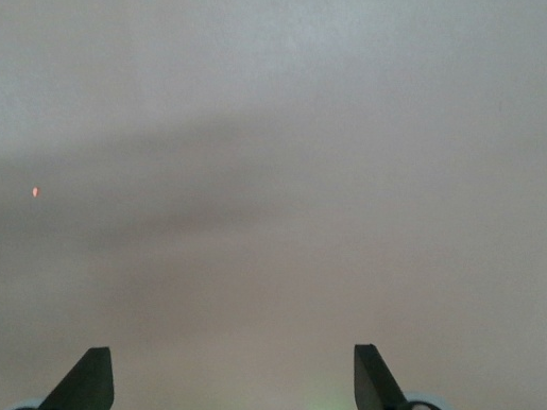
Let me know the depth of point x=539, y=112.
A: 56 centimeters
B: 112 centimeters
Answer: A
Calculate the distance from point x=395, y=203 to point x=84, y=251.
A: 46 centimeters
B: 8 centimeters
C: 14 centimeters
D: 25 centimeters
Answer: A
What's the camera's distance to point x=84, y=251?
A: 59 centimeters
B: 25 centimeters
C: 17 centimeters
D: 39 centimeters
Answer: A
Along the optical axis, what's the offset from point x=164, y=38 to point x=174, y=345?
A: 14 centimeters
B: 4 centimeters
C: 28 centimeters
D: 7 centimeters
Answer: A
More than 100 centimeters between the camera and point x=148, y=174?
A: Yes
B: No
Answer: B
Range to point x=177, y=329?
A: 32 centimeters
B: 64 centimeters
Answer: B
